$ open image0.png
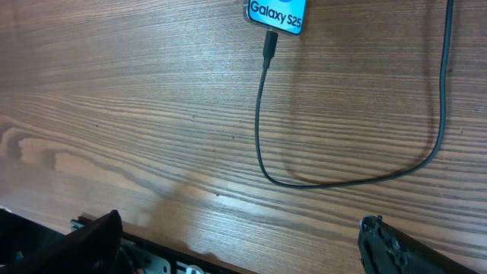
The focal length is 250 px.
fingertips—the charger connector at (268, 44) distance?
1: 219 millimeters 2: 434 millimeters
1
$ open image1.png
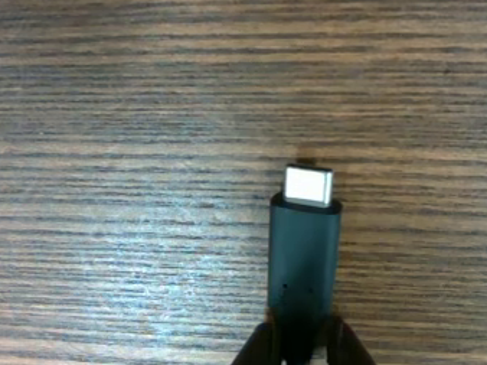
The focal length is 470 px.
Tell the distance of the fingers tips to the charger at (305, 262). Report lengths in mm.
21 millimeters
